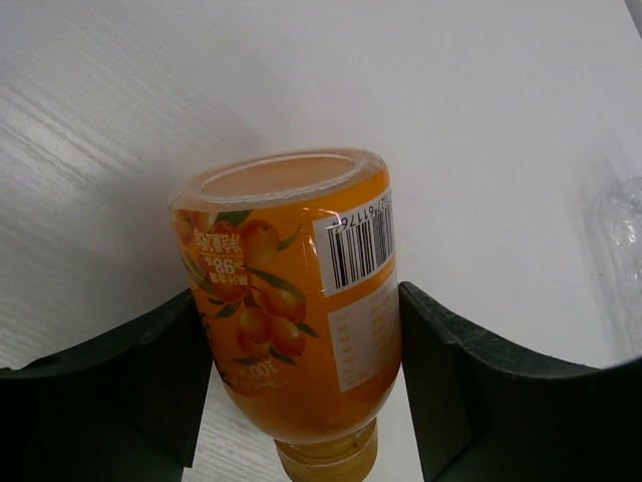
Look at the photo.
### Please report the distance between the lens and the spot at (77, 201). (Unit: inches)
I'd say 5.0in.

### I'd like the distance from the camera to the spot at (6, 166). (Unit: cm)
I'd estimate 11.8cm.

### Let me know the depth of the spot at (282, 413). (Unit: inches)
Around 4.1in.

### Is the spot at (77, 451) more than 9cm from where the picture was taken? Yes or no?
no

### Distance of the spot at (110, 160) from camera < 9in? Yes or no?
yes

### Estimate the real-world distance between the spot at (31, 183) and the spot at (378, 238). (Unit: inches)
Around 4.3in.

